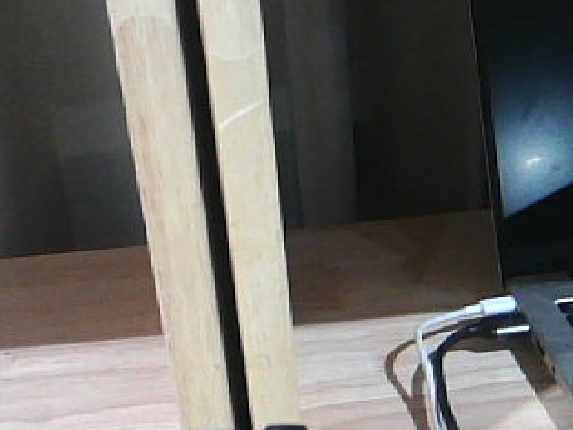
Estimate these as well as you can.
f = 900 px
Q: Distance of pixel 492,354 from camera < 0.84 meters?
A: yes
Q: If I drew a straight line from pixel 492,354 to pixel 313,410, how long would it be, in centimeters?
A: around 9.5 centimeters
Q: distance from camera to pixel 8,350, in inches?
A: around 19.1 inches
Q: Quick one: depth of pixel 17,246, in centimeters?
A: around 67.6 centimeters
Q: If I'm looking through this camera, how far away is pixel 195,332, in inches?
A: around 11.2 inches
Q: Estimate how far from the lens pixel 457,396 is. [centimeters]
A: around 41.1 centimeters
